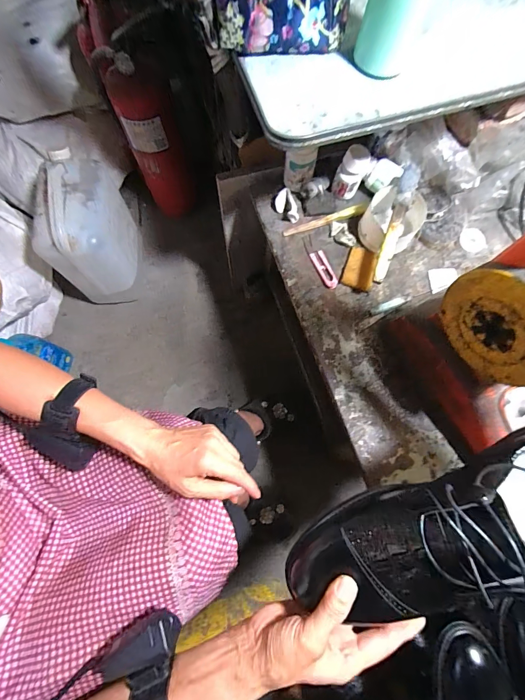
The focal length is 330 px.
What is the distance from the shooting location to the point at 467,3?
0.459 metres

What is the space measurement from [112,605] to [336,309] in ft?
1.556

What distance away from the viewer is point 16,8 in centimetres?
70.5

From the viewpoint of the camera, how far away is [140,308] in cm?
93.7

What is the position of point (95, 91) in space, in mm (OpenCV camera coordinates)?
(-422, -654, 827)

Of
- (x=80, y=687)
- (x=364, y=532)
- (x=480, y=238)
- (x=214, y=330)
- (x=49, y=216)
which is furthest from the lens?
(x=214, y=330)

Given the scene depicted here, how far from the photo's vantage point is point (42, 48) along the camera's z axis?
0.758 meters

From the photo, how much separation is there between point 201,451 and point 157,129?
2.389ft

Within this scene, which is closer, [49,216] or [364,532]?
[364,532]

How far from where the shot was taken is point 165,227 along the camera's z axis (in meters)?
1.007

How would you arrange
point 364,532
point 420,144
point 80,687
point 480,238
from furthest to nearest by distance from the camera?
1. point 480,238
2. point 420,144
3. point 80,687
4. point 364,532

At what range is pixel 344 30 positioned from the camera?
398 millimetres

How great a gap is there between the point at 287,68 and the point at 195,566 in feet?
2.001

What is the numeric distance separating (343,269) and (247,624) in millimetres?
477

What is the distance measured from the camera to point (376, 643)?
0.911 ft

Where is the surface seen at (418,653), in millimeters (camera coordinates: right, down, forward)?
(277, 538, 580)

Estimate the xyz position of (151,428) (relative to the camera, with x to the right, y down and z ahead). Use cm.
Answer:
(-12.3, 8.7, 36.2)

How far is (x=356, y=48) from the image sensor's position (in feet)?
1.330

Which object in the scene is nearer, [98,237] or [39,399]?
[39,399]

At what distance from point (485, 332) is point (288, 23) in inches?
15.86

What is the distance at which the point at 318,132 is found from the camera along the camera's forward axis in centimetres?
38.1

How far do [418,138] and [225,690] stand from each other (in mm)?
696

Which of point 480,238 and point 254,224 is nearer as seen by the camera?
point 480,238
